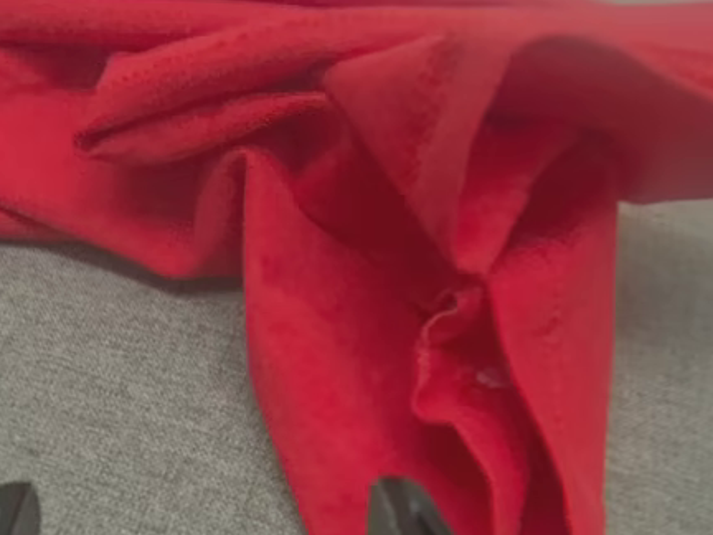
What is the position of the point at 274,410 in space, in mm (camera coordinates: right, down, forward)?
(-14, 25, 145)

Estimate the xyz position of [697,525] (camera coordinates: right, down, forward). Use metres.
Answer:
(0.063, 0.048, 0.159)

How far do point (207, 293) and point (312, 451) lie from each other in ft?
0.16

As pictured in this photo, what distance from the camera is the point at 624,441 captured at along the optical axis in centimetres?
16.9

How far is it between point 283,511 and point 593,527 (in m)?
0.05

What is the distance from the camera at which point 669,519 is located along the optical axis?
159mm

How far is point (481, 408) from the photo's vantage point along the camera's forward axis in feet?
0.45

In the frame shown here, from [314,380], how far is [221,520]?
0.03 metres

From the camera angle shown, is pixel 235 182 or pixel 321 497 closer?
pixel 321 497

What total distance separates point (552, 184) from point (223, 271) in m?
0.06

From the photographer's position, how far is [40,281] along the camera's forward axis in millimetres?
170

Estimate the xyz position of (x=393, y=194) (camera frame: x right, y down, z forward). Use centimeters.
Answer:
(0.5, -1.2, 14.8)

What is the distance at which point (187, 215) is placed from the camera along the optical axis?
0.17 metres

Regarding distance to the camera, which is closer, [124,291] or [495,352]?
[495,352]

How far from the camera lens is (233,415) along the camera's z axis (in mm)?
155

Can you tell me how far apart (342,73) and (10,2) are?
0.08m

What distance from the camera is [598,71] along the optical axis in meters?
0.14

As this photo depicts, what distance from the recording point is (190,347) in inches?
6.48

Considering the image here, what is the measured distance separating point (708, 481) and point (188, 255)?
0.11 m

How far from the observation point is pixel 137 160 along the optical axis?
0.16 m

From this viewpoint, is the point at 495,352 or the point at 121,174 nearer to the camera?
the point at 495,352
